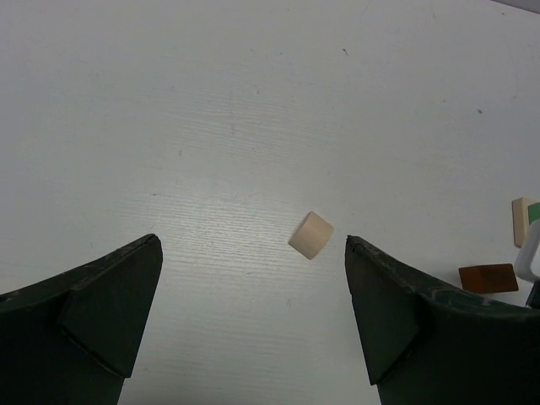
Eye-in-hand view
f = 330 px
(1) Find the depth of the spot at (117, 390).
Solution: 0.106 metres
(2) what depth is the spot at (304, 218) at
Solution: 0.357 metres
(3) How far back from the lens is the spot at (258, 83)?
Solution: 0.395 metres
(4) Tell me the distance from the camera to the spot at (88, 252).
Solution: 0.308 metres
